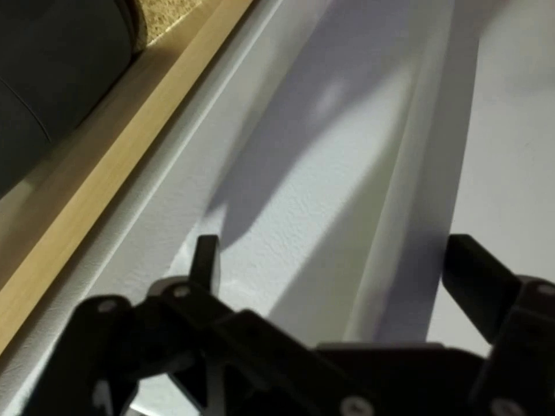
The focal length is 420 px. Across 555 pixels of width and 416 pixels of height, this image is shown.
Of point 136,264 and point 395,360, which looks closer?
point 395,360

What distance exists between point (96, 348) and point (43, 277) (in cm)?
14.3

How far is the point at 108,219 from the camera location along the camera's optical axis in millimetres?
242

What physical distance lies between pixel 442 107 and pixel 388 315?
9.1cm

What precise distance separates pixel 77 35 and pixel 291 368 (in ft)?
1.243

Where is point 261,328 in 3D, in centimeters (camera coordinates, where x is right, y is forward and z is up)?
(-0.4, 9.2, -2.6)

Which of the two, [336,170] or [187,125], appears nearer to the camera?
[336,170]

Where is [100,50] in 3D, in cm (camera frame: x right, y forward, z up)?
(-16.5, 38.7, 14.7)

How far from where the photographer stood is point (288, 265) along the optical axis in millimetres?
182

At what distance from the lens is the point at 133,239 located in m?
0.204

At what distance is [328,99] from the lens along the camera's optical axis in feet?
0.690

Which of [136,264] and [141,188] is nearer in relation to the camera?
[136,264]

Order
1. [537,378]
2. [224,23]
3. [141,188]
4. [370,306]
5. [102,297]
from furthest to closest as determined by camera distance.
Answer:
[224,23], [141,188], [370,306], [102,297], [537,378]

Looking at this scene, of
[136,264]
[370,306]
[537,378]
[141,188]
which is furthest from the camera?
[141,188]

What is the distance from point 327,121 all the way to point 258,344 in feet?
0.461

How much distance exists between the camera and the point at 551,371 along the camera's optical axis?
8.2cm

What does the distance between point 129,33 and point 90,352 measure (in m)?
0.396

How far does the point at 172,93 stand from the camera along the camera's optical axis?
0.878 ft

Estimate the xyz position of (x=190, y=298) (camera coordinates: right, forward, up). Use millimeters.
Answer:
(-23, 111, -24)

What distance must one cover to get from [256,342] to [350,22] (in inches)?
7.70

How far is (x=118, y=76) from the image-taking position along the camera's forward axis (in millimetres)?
427

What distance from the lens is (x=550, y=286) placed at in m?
0.122

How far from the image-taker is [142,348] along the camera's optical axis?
0.109m
